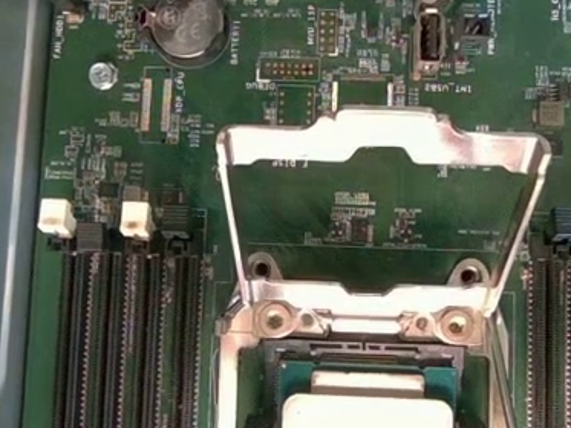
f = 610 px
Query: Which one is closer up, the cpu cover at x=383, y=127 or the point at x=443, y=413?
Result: cpu cover at x=383, y=127
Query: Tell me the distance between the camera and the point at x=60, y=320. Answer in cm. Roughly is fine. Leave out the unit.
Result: 17
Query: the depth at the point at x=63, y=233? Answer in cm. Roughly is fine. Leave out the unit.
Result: 15
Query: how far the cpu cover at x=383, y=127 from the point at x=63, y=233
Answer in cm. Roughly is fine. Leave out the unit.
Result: 9
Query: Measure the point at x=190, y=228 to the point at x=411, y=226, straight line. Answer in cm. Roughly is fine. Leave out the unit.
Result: 6
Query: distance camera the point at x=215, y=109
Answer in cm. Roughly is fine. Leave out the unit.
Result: 17
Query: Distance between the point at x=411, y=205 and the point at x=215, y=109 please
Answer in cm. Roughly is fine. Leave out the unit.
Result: 6
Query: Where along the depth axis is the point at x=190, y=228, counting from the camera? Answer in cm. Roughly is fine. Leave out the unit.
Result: 16
